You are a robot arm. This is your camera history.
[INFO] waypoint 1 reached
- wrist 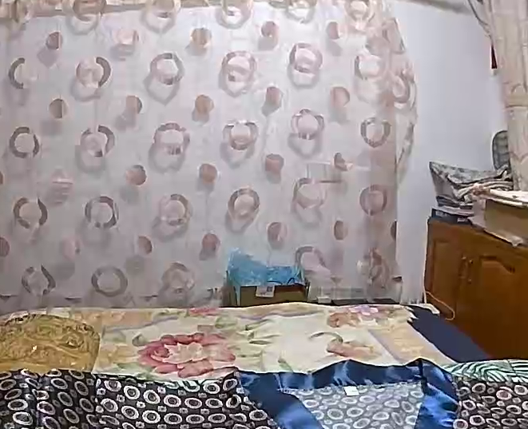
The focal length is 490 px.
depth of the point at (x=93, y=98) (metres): 2.0
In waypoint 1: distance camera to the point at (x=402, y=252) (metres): 2.4
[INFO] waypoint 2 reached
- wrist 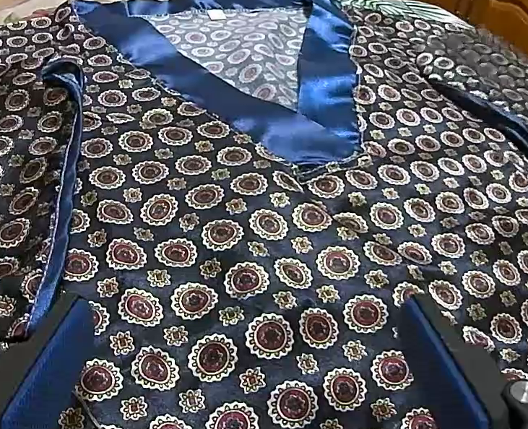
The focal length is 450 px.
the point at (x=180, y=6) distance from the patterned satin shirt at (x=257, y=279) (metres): 0.3
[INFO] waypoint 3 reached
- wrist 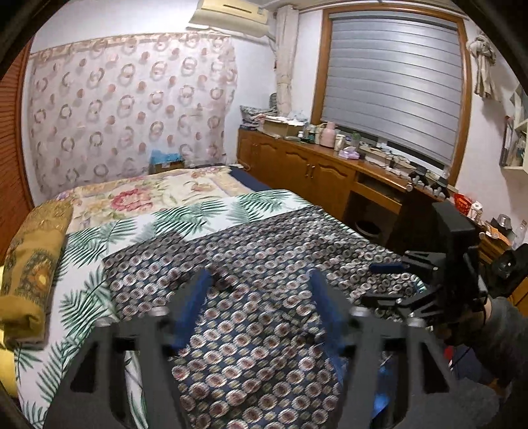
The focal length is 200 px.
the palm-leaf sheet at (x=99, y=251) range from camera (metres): 0.3
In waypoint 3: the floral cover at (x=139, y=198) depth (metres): 1.0
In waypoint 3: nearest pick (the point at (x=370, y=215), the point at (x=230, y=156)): point at (x=370, y=215)
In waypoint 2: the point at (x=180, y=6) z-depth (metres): 0.3
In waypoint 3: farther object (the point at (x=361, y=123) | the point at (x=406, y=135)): point at (x=361, y=123)
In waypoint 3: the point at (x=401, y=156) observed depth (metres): 1.3
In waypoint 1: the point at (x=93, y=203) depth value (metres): 2.1
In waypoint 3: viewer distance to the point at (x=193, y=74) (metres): 1.6
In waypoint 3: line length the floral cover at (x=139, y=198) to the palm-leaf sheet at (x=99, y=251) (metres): 0.8
